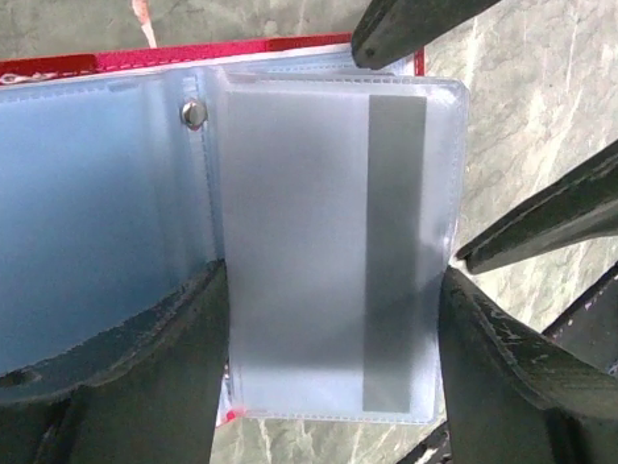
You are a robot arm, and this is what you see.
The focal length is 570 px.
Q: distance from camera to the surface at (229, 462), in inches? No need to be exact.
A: 7
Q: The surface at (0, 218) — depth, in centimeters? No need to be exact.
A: 12
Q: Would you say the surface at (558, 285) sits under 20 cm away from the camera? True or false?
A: false
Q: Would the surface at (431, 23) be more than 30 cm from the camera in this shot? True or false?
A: false
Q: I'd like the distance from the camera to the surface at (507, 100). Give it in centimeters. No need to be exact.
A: 22
